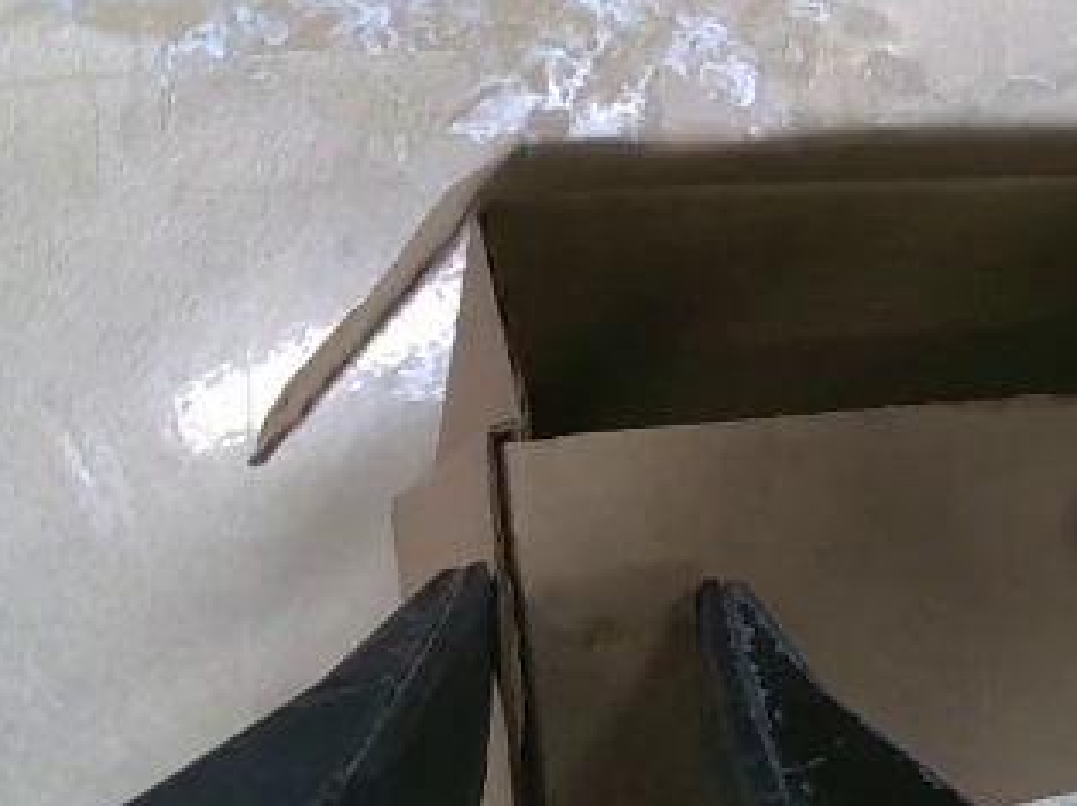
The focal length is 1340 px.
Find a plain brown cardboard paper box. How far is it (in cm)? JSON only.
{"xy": [893, 276], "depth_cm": 18.7}
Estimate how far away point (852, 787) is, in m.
0.09
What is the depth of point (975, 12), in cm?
28.1
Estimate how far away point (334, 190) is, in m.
0.24
